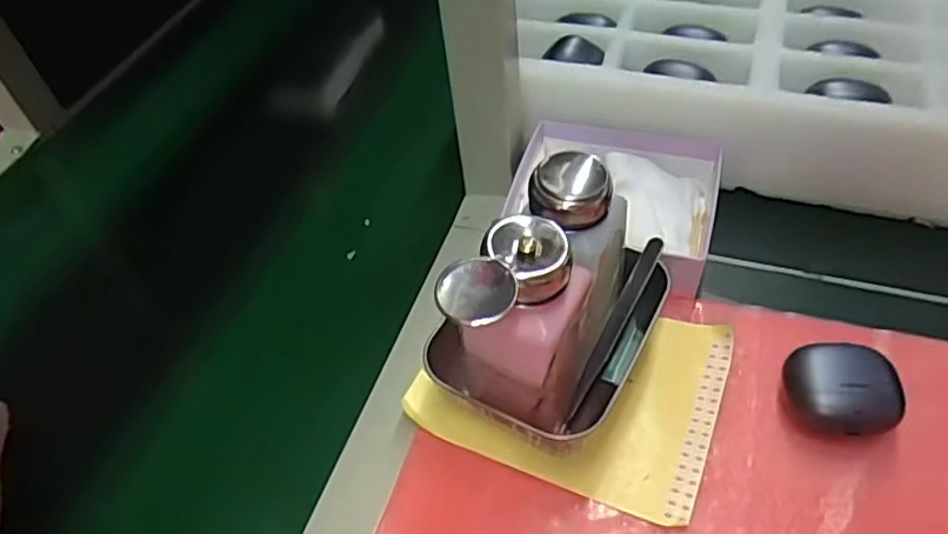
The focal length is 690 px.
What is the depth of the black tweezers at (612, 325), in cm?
39.1
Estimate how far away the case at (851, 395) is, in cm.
37.3
